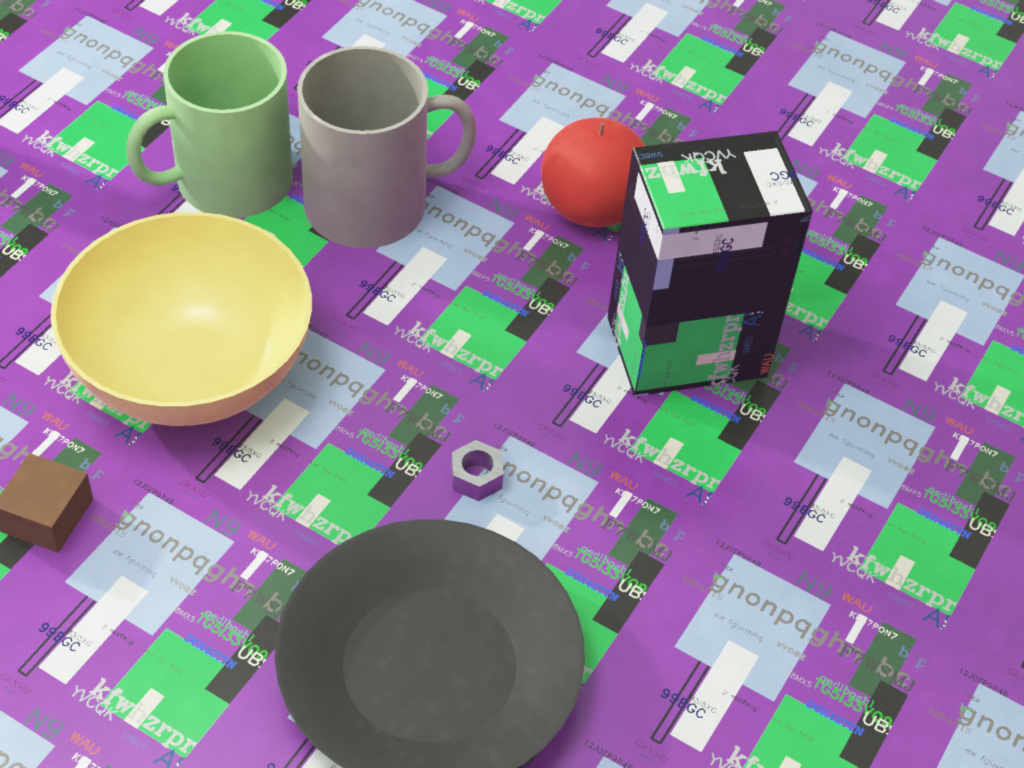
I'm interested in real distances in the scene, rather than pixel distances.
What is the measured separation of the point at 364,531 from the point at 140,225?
0.26 meters

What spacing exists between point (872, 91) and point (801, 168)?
11.3 cm

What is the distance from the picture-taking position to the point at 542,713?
100.5 centimetres

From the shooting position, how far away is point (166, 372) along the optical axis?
1162 mm

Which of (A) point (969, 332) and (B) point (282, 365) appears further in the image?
(A) point (969, 332)

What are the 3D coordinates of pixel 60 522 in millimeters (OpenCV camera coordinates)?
(-277, 85, 1062)

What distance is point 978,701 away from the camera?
104.4 cm

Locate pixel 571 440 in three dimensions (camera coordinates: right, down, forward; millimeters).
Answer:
(40, 38, 1150)

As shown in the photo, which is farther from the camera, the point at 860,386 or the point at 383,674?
the point at 860,386

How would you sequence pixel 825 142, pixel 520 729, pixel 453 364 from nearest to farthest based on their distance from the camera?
pixel 520 729 → pixel 453 364 → pixel 825 142

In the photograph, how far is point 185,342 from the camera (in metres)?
1.18

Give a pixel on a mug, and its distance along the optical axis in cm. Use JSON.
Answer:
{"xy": [372, 165], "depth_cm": 118.5}

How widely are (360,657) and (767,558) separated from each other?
26.6cm

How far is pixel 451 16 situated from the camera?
55.65 inches

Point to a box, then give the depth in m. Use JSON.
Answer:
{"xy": [706, 261], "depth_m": 1.080}

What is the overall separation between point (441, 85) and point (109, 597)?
51.2 cm

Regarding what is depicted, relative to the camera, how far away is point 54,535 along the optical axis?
1.06 m

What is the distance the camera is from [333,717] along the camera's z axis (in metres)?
1.00

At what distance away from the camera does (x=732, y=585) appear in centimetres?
108.6
